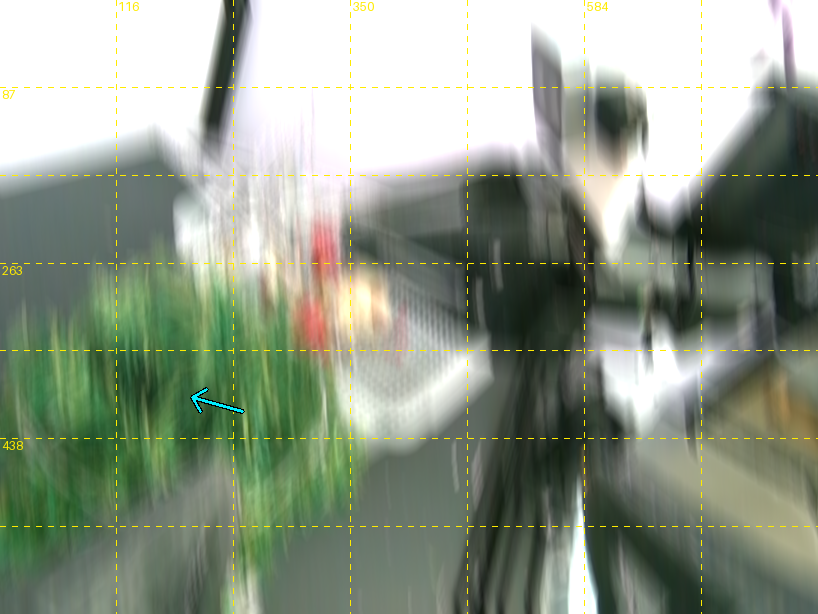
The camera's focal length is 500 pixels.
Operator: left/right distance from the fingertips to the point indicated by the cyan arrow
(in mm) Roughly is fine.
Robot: 104 millimetres left.
